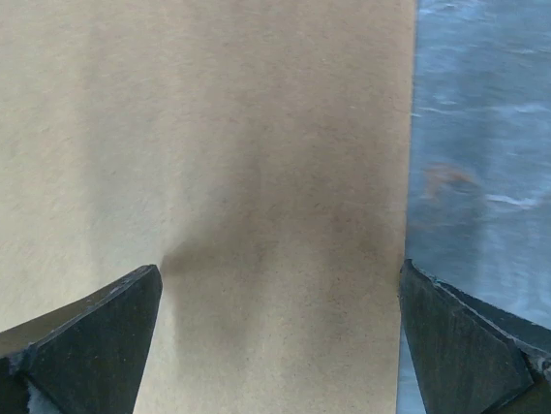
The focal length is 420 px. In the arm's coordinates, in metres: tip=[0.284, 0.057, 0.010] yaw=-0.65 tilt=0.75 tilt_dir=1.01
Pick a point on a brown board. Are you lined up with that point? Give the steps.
Brown board: pixel (119, 132)
Spot straight below the gripper: (278, 269)
Gap right in the image ≈ -0.058 m
Gap up in the image ≈ 0.050 m
Image right, in the arm's axes = (cos(yaw), sin(yaw)) = (cos(-0.65), sin(-0.65)) = (0.796, -0.605)
Image up, in the arm's axes = (-sin(yaw), cos(yaw)) = (0.605, 0.796)
Move = gap right × image right + gap up × image up = -0.058 × (0.796, -0.605) + 0.050 × (0.605, 0.796) = (-0.016, 0.075) m
Goal = tip + move = (0.284, 0.057) + (-0.016, 0.075) = (0.268, 0.132) m
Length of the move = √((-0.016)² + 0.075²) = 0.077 m
Lined up (within 0.02 m)? 0.077 ≥ 0.02, so no
